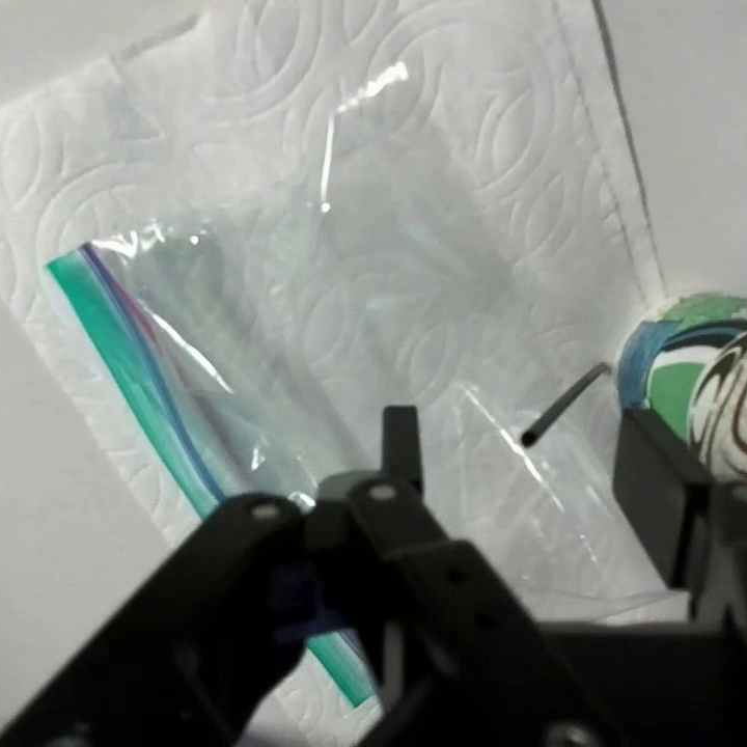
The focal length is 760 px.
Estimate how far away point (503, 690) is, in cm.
7.5
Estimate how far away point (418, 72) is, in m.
0.215
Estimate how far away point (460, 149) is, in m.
0.225
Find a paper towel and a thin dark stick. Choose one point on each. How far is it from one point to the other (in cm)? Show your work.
Paper towel: pixel (183, 122), depth ≈ 20.8 cm
Thin dark stick: pixel (598, 371), depth ≈ 25.9 cm
Gap across the image ≈ 14.5 cm
Depth gap = 25.9 − 20.8 = 5.1 cm
Distance = √(gap across the image² + depth gap²) = √(14.5² + 5.1²) = 15.4 cm
